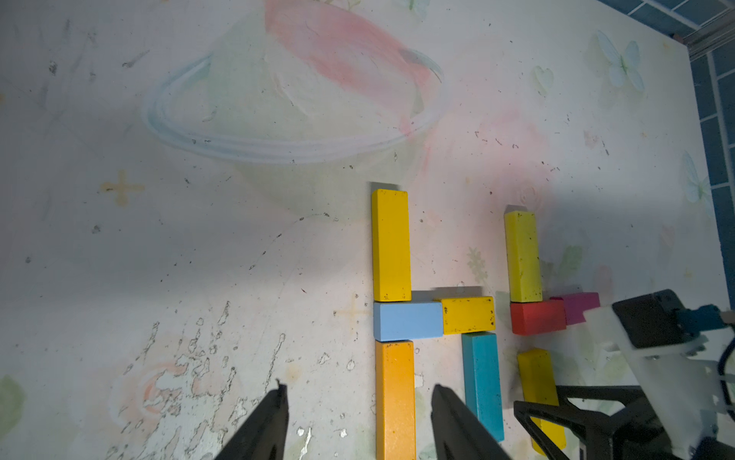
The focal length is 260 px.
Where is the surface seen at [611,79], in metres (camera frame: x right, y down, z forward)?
(0.362, -0.222, 0.372)

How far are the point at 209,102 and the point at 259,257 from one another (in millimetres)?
119

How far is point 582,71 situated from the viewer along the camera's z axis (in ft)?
1.152

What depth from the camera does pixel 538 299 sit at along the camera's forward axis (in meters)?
0.265

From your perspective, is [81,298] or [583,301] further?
[583,301]

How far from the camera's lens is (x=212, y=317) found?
0.606 feet

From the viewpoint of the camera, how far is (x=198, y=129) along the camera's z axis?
0.637 ft

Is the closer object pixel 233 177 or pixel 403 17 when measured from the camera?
pixel 233 177

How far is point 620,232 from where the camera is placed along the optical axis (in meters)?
0.342

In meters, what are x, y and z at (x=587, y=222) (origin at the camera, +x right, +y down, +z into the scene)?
(0.285, -0.025, 0.323)

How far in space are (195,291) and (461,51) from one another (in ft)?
1.113

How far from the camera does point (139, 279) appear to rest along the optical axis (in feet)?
0.570

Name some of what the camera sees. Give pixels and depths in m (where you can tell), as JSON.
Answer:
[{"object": "lime block", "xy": [521, 257], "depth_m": 0.264}, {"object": "magenta block", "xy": [580, 307]}, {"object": "red block", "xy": [537, 317], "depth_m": 0.260}]

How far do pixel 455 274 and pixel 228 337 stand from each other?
20.2cm

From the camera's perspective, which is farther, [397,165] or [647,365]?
[397,165]

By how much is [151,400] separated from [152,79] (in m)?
0.209

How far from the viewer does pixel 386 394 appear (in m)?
0.204

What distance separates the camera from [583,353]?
298 millimetres
